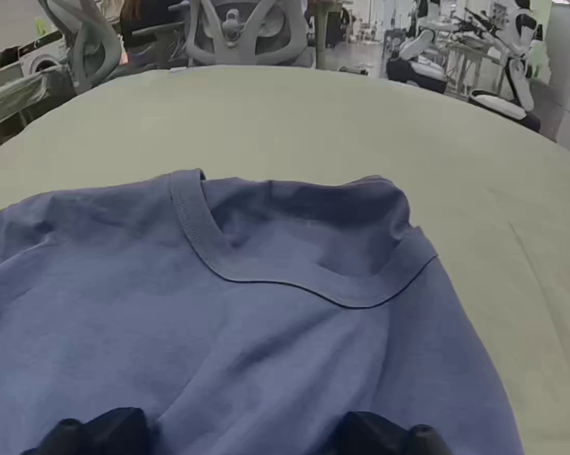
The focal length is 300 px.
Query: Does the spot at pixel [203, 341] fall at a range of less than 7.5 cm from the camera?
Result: Nope.
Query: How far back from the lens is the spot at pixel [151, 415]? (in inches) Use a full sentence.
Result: In camera coordinates, the spot at pixel [151, 415] has a depth of 3.4 in.
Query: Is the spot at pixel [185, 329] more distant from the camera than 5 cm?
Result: Yep.
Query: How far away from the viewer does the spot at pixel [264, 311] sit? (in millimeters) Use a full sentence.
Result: From where the picture was taken, the spot at pixel [264, 311] is about 120 mm away.
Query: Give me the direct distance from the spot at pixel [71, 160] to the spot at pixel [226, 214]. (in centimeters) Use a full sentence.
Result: The actual distance between the spot at pixel [71, 160] and the spot at pixel [226, 214] is close to 25.5 cm.
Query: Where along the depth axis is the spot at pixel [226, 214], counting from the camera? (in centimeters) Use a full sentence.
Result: The distance between the lens and the spot at pixel [226, 214] is 15.5 cm.
